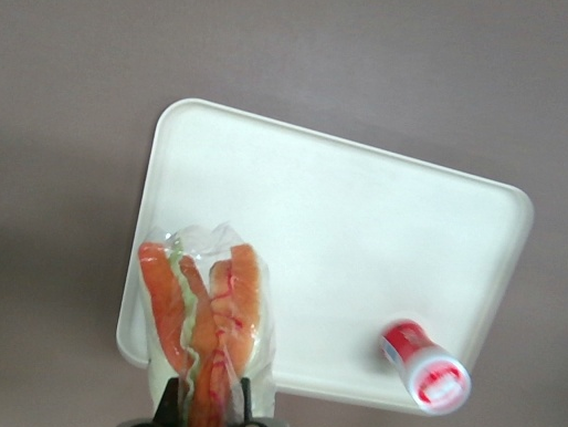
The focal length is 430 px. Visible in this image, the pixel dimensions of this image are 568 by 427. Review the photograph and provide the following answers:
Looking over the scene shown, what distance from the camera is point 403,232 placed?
435 mm

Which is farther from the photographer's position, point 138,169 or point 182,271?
point 138,169

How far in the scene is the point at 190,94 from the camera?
0.38 metres

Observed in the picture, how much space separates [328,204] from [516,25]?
9.33 inches

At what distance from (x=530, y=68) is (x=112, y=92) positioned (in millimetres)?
388

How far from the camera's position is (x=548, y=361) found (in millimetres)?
493

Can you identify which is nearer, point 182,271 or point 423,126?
point 182,271

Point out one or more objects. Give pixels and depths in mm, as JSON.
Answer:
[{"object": "tray", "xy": [351, 250], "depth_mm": 431}, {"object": "sandwich", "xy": [203, 316], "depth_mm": 156}]

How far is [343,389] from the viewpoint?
46.4 cm

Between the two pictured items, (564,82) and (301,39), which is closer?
(301,39)

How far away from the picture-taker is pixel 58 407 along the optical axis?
16.66 inches

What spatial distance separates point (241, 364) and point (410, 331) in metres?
0.34

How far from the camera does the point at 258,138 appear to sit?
1.300 ft

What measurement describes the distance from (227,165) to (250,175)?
0.92 inches

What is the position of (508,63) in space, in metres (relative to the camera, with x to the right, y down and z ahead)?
(0.211, -0.141, 0.417)

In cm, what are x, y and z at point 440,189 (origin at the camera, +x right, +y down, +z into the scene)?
(15.4, -2.3, 43.2)

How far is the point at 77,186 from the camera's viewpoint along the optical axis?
1.261 feet

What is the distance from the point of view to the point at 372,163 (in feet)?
1.37
